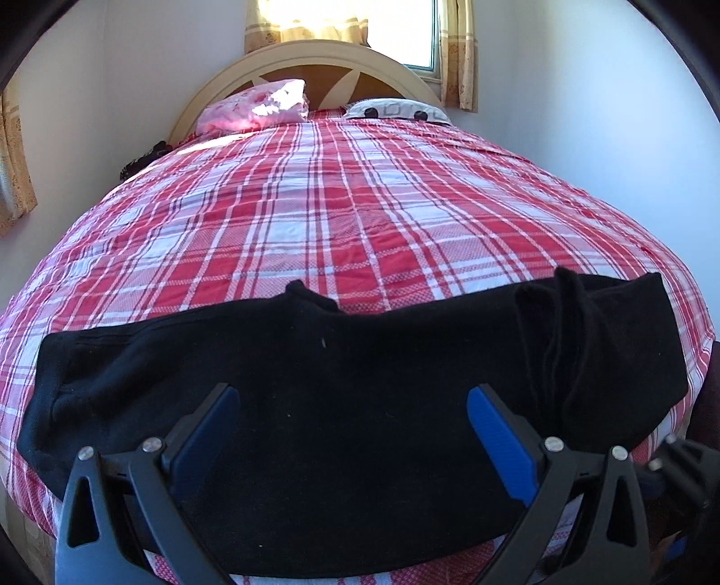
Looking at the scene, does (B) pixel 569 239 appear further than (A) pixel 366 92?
No

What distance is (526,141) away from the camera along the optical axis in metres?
1.385

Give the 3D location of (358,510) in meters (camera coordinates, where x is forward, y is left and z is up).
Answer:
(0.096, -0.003, -0.089)

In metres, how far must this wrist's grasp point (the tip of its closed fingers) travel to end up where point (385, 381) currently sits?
0.019

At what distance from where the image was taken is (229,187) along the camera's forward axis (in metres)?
0.366

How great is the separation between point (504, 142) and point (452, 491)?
213.8cm

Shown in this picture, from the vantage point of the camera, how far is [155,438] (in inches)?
2.41

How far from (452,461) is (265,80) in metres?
1.759

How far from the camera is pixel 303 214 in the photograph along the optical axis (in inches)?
11.85

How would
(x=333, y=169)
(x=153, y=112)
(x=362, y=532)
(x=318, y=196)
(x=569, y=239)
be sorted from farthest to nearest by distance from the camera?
(x=153, y=112)
(x=333, y=169)
(x=318, y=196)
(x=569, y=239)
(x=362, y=532)

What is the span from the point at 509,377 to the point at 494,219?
196 mm

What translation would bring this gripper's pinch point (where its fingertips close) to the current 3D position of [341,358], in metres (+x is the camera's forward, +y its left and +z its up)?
(0.012, 0.005, 0.007)

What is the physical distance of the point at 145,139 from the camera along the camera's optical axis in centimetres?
114.3

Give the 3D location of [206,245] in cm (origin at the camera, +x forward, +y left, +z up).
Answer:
(26.1, 15.6, 6.5)

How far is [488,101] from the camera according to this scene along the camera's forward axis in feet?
4.227

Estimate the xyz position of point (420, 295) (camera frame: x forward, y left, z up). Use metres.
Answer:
(0.191, -0.049, 0.007)

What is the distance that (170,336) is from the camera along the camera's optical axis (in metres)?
0.142

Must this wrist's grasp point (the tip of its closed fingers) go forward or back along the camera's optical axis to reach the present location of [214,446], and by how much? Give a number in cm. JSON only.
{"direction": "back", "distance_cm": 5.2}

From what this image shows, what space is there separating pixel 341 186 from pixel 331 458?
0.351 m

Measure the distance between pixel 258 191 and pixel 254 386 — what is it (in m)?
0.313

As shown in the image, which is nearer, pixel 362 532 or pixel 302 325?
pixel 362 532

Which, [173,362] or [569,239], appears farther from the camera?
[569,239]

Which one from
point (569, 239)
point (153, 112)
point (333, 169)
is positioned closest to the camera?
point (569, 239)

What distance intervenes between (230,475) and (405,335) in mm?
116

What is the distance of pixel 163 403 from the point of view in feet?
0.407

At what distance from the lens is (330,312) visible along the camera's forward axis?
0.502 ft

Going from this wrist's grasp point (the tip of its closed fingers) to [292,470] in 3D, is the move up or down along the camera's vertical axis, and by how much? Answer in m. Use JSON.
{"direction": "down", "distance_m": 0.041}
